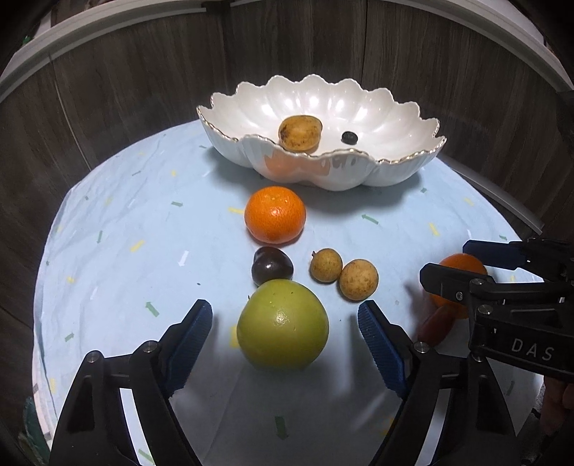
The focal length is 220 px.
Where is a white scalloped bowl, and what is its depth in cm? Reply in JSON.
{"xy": [395, 143], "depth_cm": 24.2}
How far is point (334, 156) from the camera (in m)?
0.128
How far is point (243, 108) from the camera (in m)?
0.268
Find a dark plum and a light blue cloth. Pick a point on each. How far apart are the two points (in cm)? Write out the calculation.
Dark plum: pixel (272, 264), depth: about 13.6 cm
Light blue cloth: pixel (152, 230), depth: about 18.1 cm
Difference across the image: about 11.9 cm
Depth difference = 18.1 - 13.6 = 4.5 cm
Distance = sqrt(difference across the image^2 + depth difference^2) = sqrt(11.9^2 + 4.5^2) = 12.7 cm
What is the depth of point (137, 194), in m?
0.215
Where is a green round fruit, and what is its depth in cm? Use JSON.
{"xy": [283, 322], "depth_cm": 9.1}
